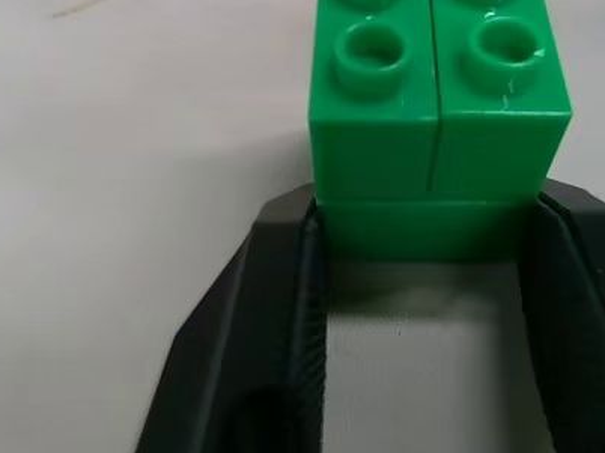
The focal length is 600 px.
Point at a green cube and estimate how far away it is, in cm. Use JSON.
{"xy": [373, 103], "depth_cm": 7.6}
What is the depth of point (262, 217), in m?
0.089
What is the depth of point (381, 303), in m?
0.090
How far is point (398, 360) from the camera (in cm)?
8.6
